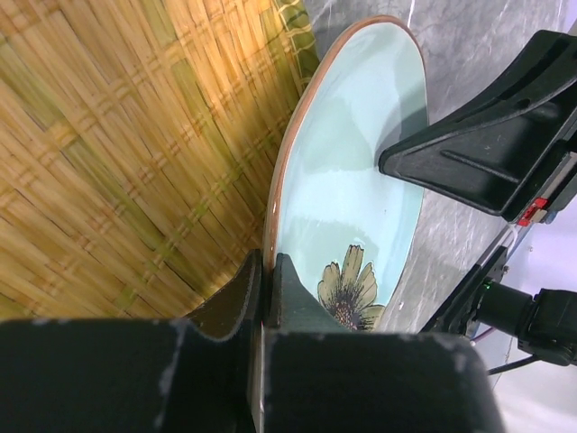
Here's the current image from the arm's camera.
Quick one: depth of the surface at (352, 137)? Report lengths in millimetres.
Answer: 192 millimetres
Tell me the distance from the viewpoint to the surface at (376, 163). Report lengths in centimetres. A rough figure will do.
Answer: 22 centimetres
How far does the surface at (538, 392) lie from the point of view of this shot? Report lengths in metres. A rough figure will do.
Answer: 0.91 metres
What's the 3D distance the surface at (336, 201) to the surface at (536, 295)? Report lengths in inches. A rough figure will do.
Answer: 17 inches
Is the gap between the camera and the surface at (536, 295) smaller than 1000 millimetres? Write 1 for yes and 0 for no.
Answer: 1
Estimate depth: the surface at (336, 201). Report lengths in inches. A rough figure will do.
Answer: 8 inches
